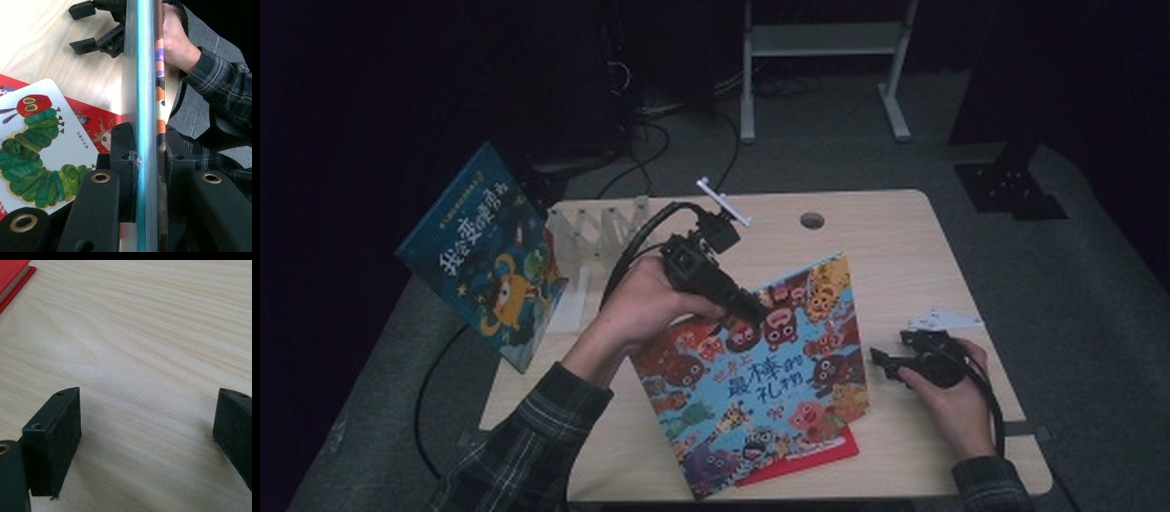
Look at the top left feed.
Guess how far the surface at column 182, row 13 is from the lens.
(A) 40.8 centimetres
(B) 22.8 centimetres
A
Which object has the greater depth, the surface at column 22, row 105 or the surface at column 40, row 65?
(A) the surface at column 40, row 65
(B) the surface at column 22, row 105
A
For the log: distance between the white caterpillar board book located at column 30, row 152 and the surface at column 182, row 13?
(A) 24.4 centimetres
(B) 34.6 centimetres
B
